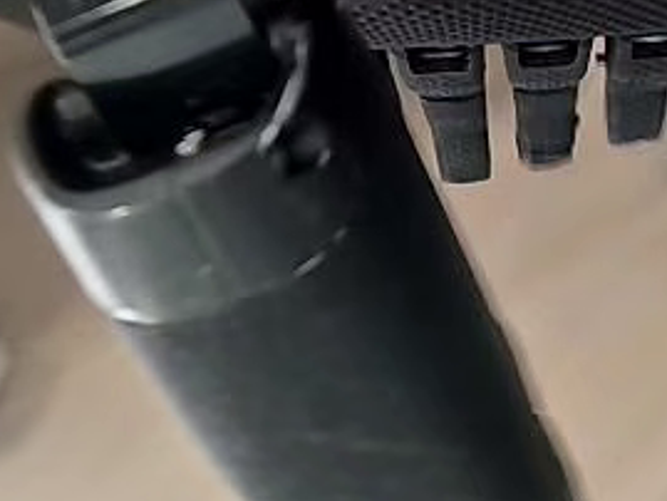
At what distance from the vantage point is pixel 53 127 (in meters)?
0.067

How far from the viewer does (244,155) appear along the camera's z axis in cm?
6.0

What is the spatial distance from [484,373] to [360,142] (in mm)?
30

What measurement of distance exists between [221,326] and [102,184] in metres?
0.015

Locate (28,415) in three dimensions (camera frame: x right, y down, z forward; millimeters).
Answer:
(-205, 113, 564)

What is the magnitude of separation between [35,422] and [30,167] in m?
0.539

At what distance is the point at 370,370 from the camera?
0.071 metres

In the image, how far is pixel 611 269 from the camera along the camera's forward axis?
71.9 cm

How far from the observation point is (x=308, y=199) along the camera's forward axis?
6.2 cm

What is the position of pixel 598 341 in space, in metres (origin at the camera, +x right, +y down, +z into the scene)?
(0.248, 0.085, 0.669)

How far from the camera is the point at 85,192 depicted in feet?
0.210

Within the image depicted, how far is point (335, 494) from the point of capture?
8.0 cm

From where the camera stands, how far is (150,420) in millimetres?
571

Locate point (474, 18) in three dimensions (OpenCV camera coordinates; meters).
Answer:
(0.013, -0.021, 0.067)

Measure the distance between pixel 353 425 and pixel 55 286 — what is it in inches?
23.78

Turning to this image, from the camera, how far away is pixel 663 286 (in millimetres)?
722

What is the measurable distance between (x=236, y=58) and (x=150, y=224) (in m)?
0.015
